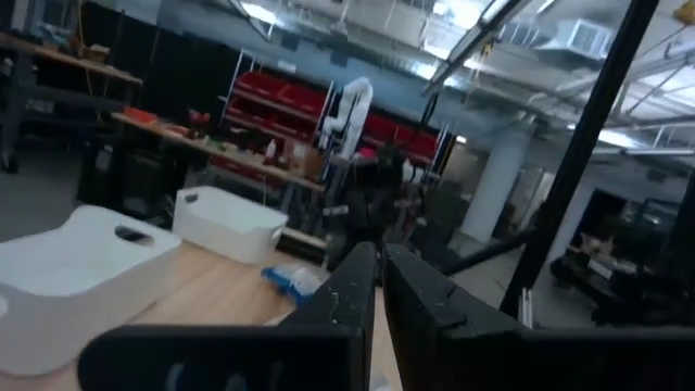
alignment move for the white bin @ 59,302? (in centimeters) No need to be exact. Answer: 24 cm to the left; 12 cm down
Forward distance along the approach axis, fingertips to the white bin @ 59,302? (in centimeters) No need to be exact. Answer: ~13 cm
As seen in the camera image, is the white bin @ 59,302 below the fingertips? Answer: yes
